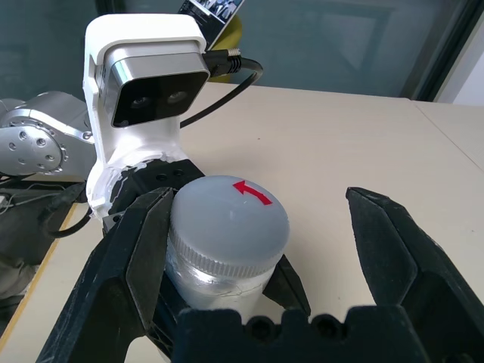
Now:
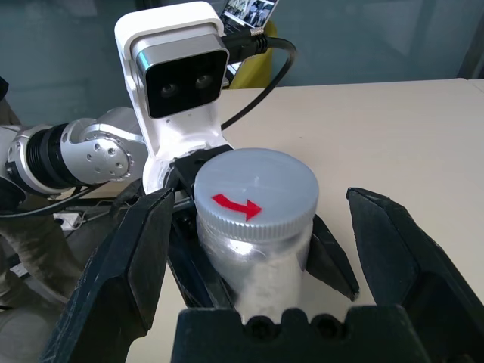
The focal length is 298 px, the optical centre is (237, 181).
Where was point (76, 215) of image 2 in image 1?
[2, 198]
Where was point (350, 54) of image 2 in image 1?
[308, 60]
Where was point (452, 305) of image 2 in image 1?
on the gripper
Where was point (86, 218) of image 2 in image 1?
[14, 202]
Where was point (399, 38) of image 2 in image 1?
[354, 51]
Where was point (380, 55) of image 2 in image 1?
[335, 64]
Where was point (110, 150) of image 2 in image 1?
[40, 140]
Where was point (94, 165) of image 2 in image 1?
[18, 155]
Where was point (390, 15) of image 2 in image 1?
[348, 28]
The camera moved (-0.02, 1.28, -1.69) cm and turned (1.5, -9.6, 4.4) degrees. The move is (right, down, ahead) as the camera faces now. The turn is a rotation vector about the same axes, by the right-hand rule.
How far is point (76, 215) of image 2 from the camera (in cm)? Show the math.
Same point in image 1: (2, 198)
Lens distortion: small
Without the rotation = (2, 198) rotated by (-1.5, 9.6, -4.4) degrees = (76, 218)
Parallax in y = 218 - 215 = 3 px, too small to triangulate
Depth by eye ≈ 150.5 cm
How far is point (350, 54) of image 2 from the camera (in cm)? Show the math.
Same point in image 1: (308, 60)
Lens distortion: small
Without the rotation = (308, 60) rotated by (-1.5, 9.6, -4.4) degrees = (352, 56)
Parallax in x = 352 - 350 = 2 px, too small to triangulate
Depth by eye ≈ 119.1 cm
